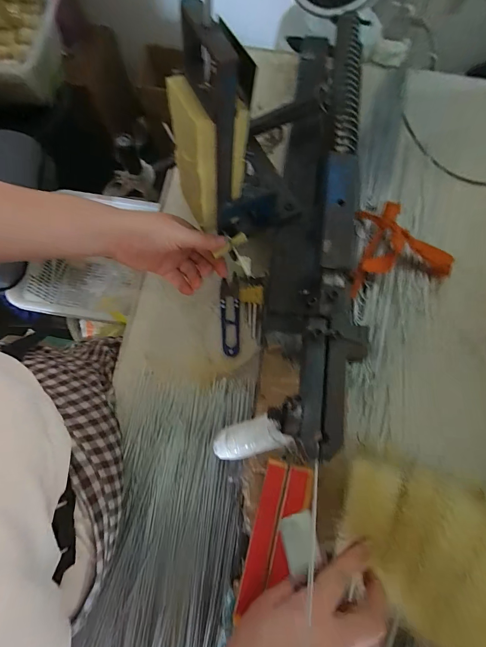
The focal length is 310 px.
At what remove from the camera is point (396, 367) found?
0.410m

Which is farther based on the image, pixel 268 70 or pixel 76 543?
pixel 268 70

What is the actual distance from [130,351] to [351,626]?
0.344m

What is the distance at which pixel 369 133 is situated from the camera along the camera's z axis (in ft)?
1.728

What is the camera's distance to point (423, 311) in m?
0.428

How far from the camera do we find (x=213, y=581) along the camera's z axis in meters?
0.314

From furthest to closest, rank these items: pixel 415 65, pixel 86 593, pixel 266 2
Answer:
1. pixel 266 2
2. pixel 415 65
3. pixel 86 593

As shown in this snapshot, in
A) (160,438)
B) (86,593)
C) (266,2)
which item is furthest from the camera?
(266,2)

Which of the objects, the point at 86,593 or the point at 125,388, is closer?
the point at 86,593

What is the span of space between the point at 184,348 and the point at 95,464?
160 millimetres

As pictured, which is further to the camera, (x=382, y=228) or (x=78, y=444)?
(x=382, y=228)

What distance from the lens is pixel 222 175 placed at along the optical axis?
292mm

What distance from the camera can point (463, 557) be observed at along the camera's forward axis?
0.774 ft

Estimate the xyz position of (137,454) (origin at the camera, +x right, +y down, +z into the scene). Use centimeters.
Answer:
(-12.2, 15.3, 37.0)

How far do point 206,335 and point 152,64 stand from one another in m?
1.412

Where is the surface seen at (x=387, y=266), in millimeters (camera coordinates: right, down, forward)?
(191, -76, 410)

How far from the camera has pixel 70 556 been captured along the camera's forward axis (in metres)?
0.273

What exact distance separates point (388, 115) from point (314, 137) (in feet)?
0.605

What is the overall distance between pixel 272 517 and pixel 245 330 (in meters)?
0.211

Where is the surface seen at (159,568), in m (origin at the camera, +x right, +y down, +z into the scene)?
(-0.087, 0.255, 0.331)

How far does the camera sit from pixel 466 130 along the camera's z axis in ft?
1.679

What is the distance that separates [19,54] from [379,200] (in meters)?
0.996

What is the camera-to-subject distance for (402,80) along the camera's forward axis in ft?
1.804
